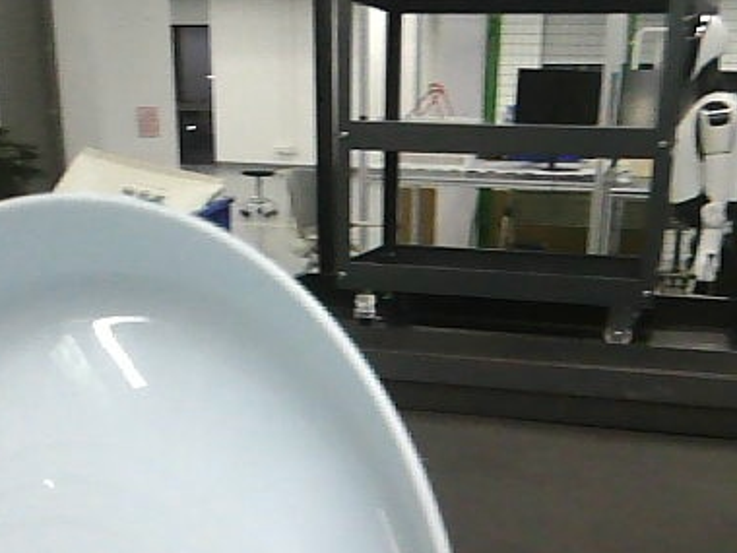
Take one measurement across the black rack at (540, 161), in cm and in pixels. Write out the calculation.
Real span ≈ 68.4 cm
Endpoints: (319, 161), (670, 161)
Span in the image = 670 − 319 = 351 px
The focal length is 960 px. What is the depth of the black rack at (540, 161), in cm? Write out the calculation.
Depth = focal length × real span / span in the image = 960 × 68.4 / 351 = 187.1 cm
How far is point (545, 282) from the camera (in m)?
1.837
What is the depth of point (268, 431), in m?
0.179
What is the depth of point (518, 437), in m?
1.189
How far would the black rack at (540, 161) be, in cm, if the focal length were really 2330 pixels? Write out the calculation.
Depth = focal length × real span / span in the image = 2330 × 68.4 / 351 = 454.1 cm
